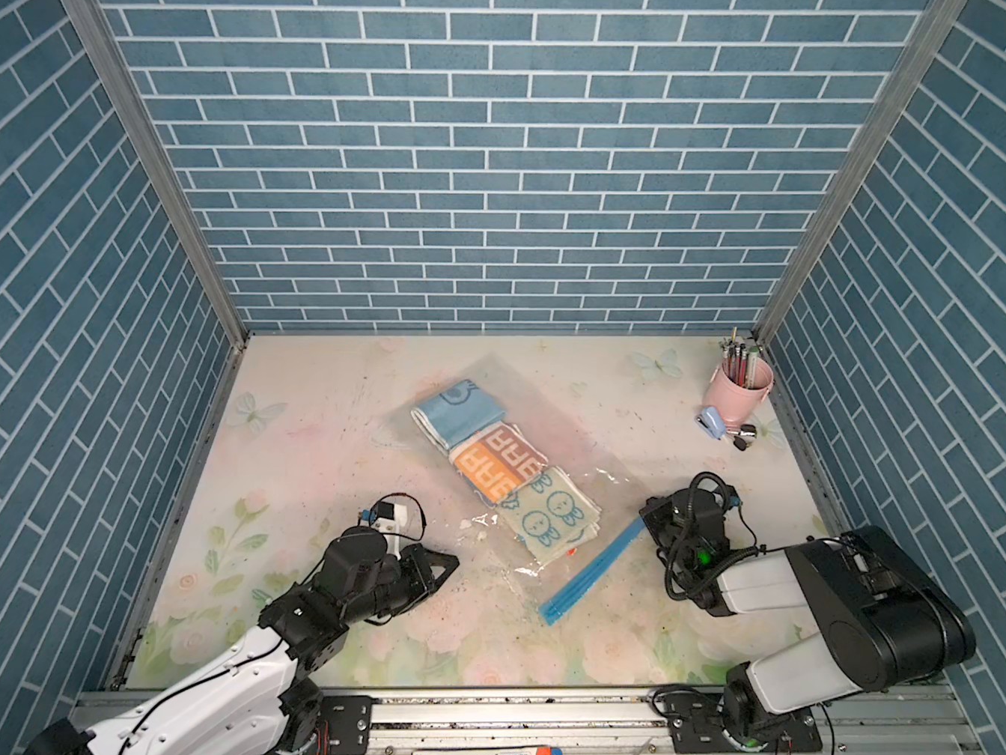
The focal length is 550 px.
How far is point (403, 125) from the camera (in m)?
0.914
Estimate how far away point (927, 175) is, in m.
0.822
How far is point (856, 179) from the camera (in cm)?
96.8
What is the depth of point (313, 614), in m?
0.626
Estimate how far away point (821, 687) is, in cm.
54.6
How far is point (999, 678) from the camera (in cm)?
71.1
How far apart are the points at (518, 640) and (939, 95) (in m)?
1.014
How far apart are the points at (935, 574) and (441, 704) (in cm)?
74.6
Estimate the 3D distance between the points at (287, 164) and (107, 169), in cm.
26.8
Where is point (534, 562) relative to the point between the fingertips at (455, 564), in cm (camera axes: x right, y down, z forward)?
12.2, 2.1, 7.0
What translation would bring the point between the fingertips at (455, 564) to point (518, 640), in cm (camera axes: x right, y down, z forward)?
9.4, 12.0, 2.0
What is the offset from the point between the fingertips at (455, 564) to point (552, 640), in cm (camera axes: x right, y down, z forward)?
14.5, 12.0, 1.9
